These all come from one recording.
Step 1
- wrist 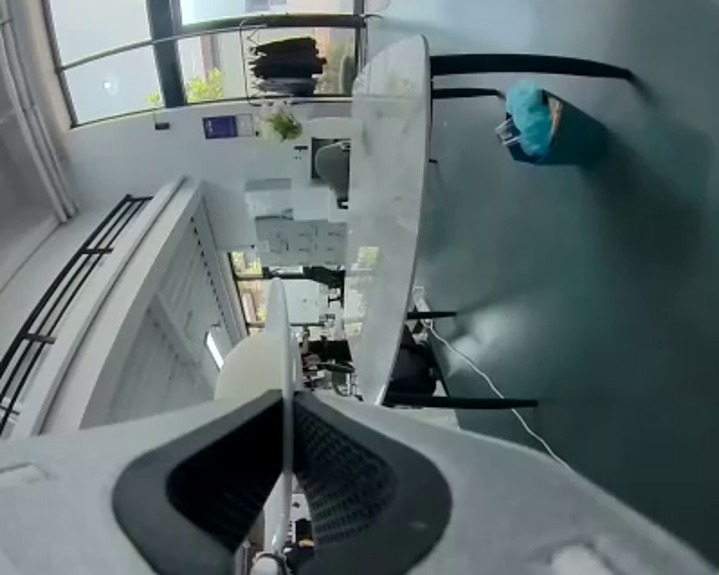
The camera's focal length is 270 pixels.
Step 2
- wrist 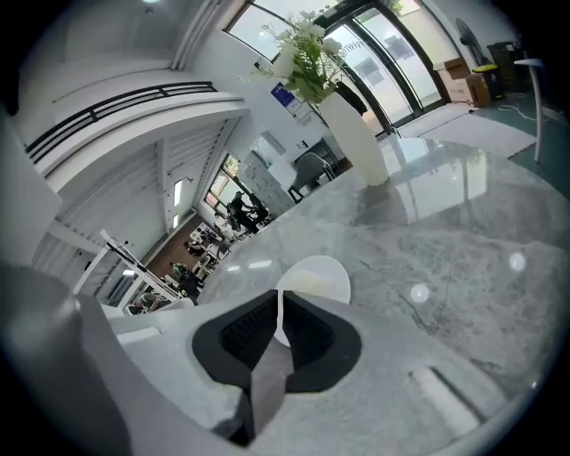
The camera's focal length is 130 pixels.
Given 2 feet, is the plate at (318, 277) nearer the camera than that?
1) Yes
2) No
1

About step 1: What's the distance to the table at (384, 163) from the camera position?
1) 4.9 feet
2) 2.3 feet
2

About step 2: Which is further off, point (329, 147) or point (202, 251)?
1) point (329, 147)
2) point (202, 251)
2

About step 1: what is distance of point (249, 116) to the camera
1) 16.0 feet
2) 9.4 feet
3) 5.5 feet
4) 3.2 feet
2

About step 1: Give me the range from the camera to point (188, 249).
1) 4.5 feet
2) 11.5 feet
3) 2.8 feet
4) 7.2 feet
2

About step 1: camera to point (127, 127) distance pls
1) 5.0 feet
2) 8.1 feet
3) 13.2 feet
2

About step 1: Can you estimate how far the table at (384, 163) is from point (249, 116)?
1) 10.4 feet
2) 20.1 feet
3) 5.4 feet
1

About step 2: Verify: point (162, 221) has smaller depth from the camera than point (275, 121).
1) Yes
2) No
2

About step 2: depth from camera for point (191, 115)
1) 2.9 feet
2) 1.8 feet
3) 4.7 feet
3

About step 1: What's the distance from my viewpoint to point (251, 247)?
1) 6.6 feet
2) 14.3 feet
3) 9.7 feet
2

